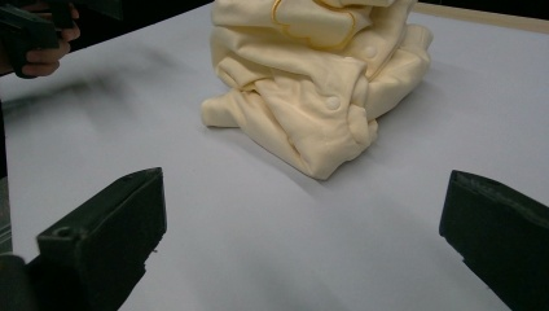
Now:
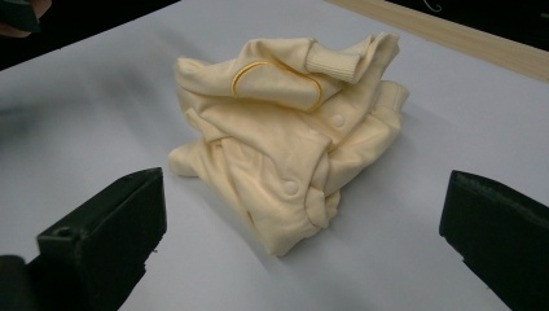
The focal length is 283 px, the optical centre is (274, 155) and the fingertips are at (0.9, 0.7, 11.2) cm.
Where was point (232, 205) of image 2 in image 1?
[272, 136]
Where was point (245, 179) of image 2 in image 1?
[284, 105]
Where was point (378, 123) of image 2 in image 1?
[408, 55]
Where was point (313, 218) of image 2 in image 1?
[356, 134]
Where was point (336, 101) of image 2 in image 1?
[366, 35]
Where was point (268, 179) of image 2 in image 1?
[309, 99]
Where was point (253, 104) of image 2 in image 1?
[288, 43]
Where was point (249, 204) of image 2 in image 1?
[290, 124]
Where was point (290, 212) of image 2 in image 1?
[333, 127]
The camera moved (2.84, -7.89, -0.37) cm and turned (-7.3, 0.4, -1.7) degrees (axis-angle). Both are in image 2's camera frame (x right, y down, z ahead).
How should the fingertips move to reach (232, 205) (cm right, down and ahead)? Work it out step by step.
Same point in image 1: (272, 136)
Lens distortion: small
With the camera's turn undone = (272, 136) rotated by (7.3, -0.4, 1.7) degrees = (271, 99)
Parallax in y = 99 − 205 = -106 px
Pixels from centre = 99 − 155 = -56 px
Depth = (focal length × move down − pixels from centre × move ahead) / parallax = (283 × (-7.89) − (-56) × (-0.37)) / (-106) = (-2232.87 − 20.72) / (-106) = -2253.59 / (-106) = 21.3 cm
Right of the camera = (x − centre x) × depth / focal length = (232 − 274) × 21.3 / 283 = -3.2 cm
Down from the camera = (y − centre y) × depth / focal length = (205 − 155) × 21.3 / 283 = 3.8 cm
Offset = (right, down, depth) − fingertips = (-3.2, 3.8, 21.3) − (0.9, 0.7, 11.2) = (-4.1, 3.1, 10.1) cm
Is that point where the fingertips would close? no
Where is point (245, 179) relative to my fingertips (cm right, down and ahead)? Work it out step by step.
Same point in image 1: (284, 105)
Lens distortion: small
With the camera's turn undone = (284, 105) rotated by (7.3, -0.4, 1.7) degrees = (284, 67)
Parallax in y = 67 − 179 = -112 px
Pixels from centre = 67 − 155 = -88 px
Depth = (focal length × move down − pixels from centre × move ahead) / parallax = (283 × (-7.89) − (-88) × (-0.37)) / (-112) = (-2232.87 − 32.56) / (-112) = -2265.43 / (-112) = 20.2 cm
Right of the camera = (x − centre x) × depth / focal length = (245 − 274) × 20.2 / 283 = -2.1 cm
Down from the camera = (y − centre y) × depth / focal length = (179 − 155) × 20.2 / 283 = 1.7 cm
Offset = (right, down, depth) − fingertips = (-2.1, 1.7, 20.2) − (0.9, 0.7, 11.2) = (-3.0, 1.0, 9.0) cm
Is that point where the fingertips would close? no
